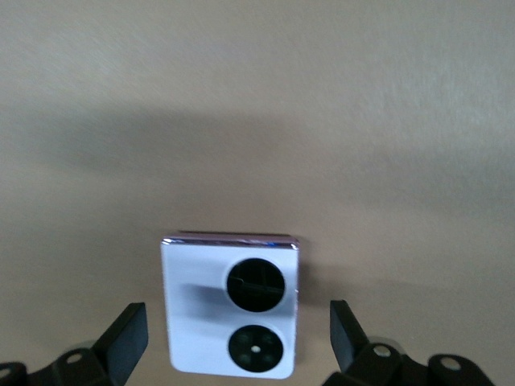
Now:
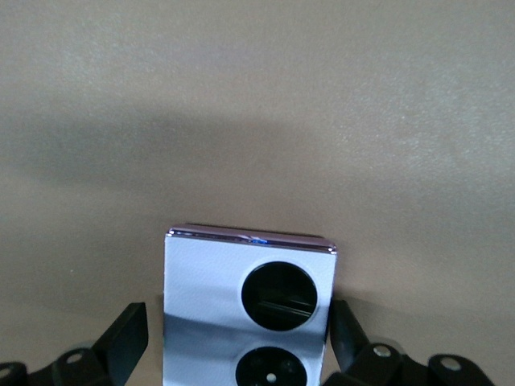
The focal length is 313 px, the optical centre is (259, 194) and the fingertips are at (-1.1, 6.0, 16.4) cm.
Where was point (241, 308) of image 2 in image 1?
[226, 296]
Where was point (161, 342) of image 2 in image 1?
[165, 328]
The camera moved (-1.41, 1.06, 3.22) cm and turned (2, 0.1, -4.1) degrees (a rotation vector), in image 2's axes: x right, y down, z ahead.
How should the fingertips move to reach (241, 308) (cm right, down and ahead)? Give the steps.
Same point in image 1: (226, 296)
Lens distortion: small
With the camera's turn undone = (226, 296) rotated by (-2, -0.1, 4.1) degrees = (217, 306)
Disparity in x = 217 − 241 = -24 px
Pixels from centre = 217 − 259 = -42 px
Depth = (focal length × move right − pixels from centre × move ahead) ÷ disparity = (313 × (-1.41) − (-42) × 3.22) ÷ (-24) = (-441.33 − (-135.24)) ÷ (-24) = -306.09 ÷ (-24) = 12.8 cm
Right of the camera = (x − centre x) × depth ÷ focal length = (241 − 259) × 12.8 ÷ 313 = -0.7 cm
Down from the camera = (y − centre y) × depth ÷ focal length = (308 − 194) × 12.8 ÷ 313 = 4.7 cm
Offset = (right, down, depth) − fingertips = (-0.7, 4.7, 12.8) − (-1.1, 6.0, 16.4) = (0.4, -1.3, -3.6) cm
Between the fingers? maybe
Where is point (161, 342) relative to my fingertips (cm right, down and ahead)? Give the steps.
Same point in image 1: (165, 328)
Lens distortion: small
With the camera's turn undone = (165, 328) rotated by (-2, -0.1, 4.1) degrees = (153, 334)
Disparity in x = 153 − 161 = -8 px, too small to triangulate
Depth ≈ 15.8 cm
Right of the camera = (x − centre x) × depth ÷ focal length = (161 − 259) × 15.8 ÷ 313 = -4.9 cm
Down from the camera = (y − centre y) × depth ÷ focal length = (342 − 194) × 15.8 ÷ 313 = 7.5 cm
Offset = (right, down, depth) − fingertips = (-4.9, 7.5, 15.8) − (-1.1, 6.0, 16.4) = (-3.8, 1.5, -0.6) cm
Between the fingers? maybe
